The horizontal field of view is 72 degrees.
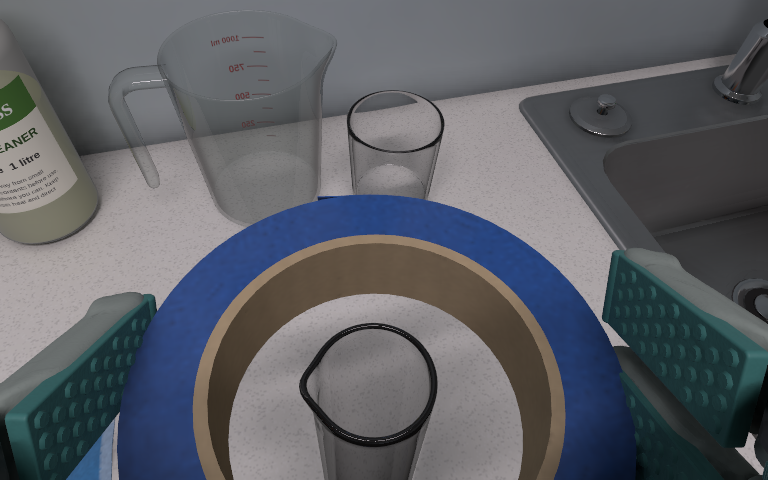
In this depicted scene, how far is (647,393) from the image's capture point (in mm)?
115

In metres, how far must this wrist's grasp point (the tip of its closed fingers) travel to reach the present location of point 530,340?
0.04

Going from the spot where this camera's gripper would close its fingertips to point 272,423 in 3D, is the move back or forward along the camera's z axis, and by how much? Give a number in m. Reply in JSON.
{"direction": "forward", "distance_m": 0.239}

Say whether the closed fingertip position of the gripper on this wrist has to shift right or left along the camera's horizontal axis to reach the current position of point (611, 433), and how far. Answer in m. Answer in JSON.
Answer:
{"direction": "right", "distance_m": 0.050}

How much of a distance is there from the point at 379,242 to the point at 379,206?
0.01 m

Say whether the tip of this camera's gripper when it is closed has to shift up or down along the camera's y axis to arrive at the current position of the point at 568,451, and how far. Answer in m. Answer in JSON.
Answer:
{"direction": "down", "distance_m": 0.020}

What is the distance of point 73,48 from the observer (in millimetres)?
444

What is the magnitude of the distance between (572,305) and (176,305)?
0.10 m

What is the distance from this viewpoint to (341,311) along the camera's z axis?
425 millimetres

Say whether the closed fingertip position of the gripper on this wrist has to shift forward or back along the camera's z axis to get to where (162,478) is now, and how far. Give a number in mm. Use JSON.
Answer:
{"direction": "back", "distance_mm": 24}

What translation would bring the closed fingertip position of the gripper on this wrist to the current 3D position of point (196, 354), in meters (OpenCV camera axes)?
(-0.042, 0.002, -0.007)

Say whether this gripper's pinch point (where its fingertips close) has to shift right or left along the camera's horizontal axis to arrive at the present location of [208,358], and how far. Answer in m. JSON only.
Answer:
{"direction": "left", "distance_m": 0.039}

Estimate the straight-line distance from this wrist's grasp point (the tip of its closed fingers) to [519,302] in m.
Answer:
0.04

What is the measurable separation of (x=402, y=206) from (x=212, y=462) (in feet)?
0.27

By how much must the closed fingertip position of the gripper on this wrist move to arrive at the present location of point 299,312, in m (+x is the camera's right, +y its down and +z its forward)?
(-0.024, -0.003, 0.028)

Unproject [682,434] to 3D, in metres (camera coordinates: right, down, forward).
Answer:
(0.057, 0.037, 0.102)

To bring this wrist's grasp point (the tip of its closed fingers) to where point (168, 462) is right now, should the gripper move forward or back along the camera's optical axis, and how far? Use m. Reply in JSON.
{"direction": "back", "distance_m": 0.022}

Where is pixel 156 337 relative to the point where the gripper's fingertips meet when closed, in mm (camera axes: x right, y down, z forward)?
(-52, -1, -5)

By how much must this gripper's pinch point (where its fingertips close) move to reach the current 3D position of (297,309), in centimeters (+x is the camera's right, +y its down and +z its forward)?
(-2.4, -0.4, 2.6)

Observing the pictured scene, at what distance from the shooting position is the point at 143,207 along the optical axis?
0.48 meters
